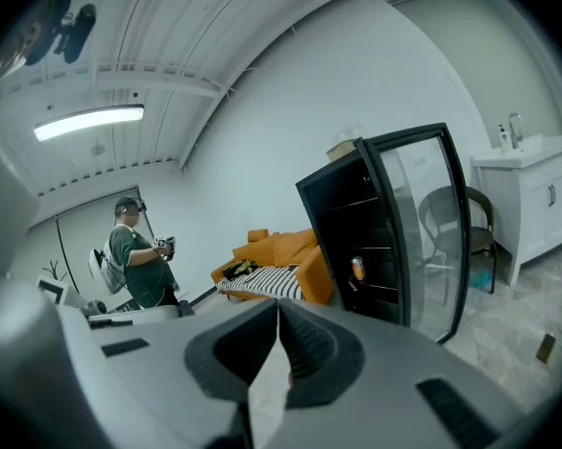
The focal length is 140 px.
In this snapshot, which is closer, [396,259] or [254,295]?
[396,259]

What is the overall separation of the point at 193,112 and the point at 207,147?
1.921ft

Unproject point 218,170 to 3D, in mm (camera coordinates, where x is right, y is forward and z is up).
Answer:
(-946, 2027, 832)

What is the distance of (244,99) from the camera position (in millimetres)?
1448

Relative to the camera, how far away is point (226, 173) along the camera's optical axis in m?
1.95

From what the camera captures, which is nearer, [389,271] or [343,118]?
[389,271]

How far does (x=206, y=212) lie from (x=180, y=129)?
4.974ft

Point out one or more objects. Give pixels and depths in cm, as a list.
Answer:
- fridge (370, 241): 74.7 cm

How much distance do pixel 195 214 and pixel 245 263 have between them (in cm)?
170.2

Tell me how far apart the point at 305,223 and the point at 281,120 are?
1.09 metres

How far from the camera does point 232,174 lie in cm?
188.4

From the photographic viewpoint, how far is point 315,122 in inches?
44.31

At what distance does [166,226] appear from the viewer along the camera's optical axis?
2216 mm

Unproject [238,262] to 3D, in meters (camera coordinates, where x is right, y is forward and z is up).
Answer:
(-0.565, 1.852, -0.508)

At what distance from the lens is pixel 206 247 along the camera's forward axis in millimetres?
2629

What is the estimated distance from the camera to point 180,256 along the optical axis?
2.27 metres

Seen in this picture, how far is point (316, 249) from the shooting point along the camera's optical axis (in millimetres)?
1133

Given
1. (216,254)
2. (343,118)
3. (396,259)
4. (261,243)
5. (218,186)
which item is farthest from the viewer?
(216,254)
